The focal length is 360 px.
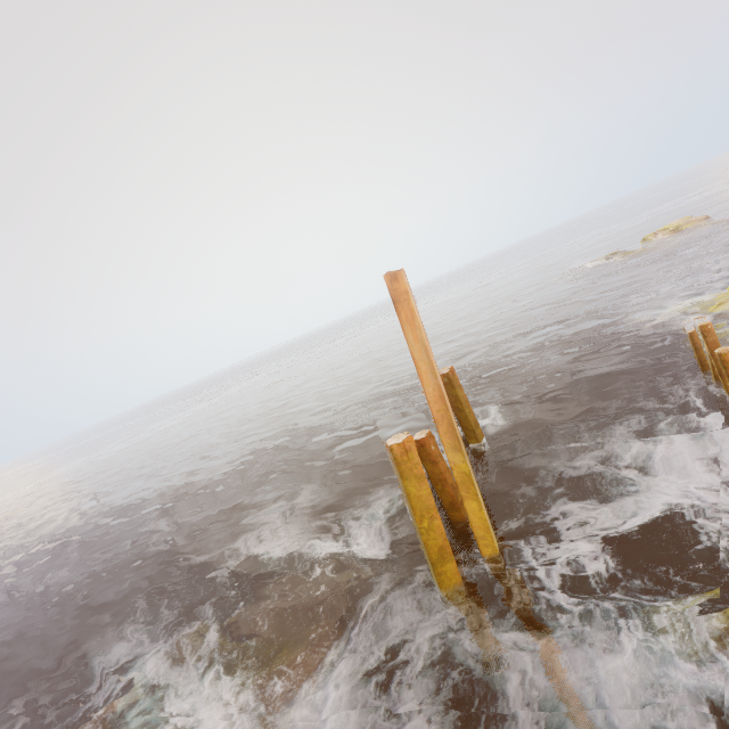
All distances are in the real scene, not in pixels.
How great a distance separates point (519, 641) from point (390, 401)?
630 inches

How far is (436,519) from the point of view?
18.8 feet

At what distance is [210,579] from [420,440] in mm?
8757

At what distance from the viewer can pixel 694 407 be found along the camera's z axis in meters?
9.42

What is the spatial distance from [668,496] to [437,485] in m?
4.49

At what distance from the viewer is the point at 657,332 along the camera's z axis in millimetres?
13812

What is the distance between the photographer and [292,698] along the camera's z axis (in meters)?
5.66

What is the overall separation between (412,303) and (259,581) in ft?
27.5

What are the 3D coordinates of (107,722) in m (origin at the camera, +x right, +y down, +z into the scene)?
(-4.59, 6.41, 6.52)

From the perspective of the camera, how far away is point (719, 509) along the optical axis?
253 inches

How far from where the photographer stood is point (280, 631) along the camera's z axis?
7289 mm

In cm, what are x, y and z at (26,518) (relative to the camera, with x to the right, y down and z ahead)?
(-3171, 1449, 3422)

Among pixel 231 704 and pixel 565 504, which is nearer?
pixel 231 704

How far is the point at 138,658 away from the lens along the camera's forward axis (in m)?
8.98

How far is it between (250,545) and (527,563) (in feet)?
29.1

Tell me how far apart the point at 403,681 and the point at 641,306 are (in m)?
20.7

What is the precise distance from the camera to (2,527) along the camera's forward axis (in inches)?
1372

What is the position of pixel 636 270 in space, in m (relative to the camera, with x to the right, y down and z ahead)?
(20.93, -7.24, 28.08)

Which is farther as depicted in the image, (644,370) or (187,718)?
(644,370)

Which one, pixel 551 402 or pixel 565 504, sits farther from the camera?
pixel 551 402

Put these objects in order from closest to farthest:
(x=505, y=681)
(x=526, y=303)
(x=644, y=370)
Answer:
(x=505, y=681) → (x=644, y=370) → (x=526, y=303)

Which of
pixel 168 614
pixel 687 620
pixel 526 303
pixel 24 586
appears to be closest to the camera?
pixel 687 620

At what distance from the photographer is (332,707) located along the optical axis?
5500 millimetres
